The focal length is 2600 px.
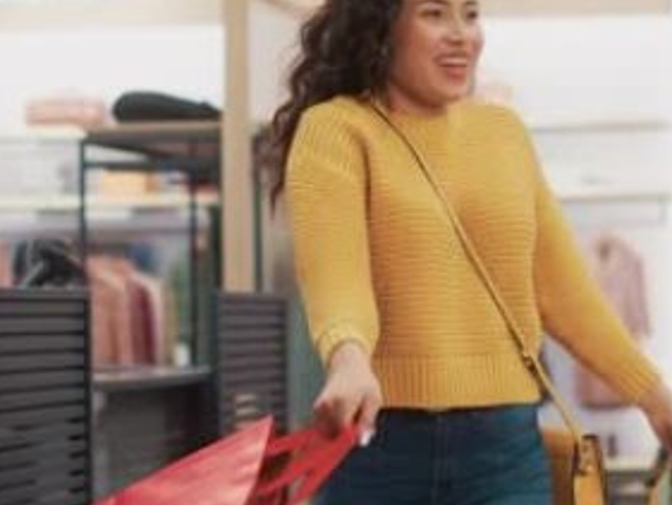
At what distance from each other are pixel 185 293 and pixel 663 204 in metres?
1.99

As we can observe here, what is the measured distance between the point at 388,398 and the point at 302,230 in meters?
0.22

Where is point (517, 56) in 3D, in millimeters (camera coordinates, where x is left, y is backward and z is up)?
(-753, -10763, 813)

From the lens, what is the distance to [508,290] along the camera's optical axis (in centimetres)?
318

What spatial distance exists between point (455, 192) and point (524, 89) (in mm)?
7596

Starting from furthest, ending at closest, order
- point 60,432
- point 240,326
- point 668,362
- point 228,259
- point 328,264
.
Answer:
point 668,362 → point 228,259 → point 240,326 → point 60,432 → point 328,264

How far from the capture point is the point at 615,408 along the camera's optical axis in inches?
416

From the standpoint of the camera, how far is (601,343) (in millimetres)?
3321

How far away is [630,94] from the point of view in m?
10.6

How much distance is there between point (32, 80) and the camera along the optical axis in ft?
36.5

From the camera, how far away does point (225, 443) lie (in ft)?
9.33

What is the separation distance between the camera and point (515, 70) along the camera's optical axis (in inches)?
423

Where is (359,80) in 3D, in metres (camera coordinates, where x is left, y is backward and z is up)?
(-0.03, -3.25, 0.22)

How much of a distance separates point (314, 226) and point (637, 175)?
7592 millimetres

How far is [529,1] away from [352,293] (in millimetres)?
7839

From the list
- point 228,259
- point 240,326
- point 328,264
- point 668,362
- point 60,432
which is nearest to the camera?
point 328,264

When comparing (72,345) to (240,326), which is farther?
(240,326)

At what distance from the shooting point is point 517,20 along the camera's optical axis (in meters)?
10.8

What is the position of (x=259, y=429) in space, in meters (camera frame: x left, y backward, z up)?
(0.08, -2.83, -0.19)

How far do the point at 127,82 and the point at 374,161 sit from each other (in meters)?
7.94

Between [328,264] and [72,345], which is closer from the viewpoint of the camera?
[328,264]

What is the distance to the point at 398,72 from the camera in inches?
127
